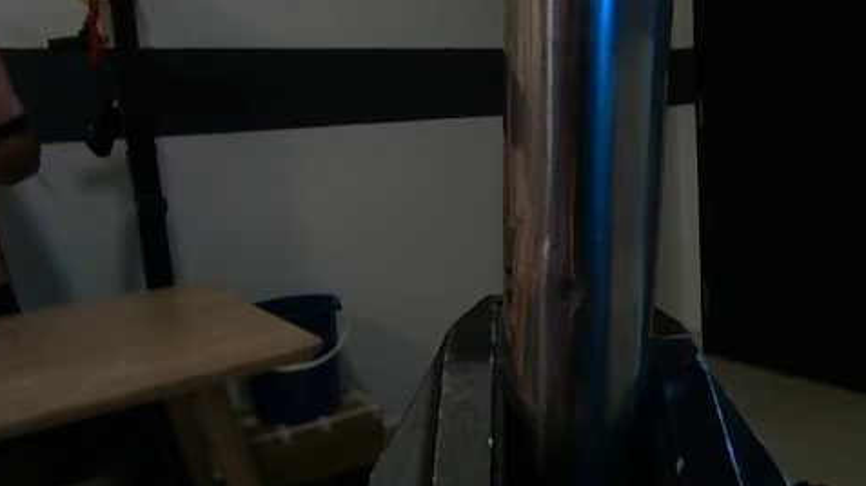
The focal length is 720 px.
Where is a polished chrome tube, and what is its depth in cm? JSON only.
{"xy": [581, 321], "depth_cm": 7.0}
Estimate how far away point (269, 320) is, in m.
1.083
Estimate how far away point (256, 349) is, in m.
0.945
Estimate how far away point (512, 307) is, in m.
0.075
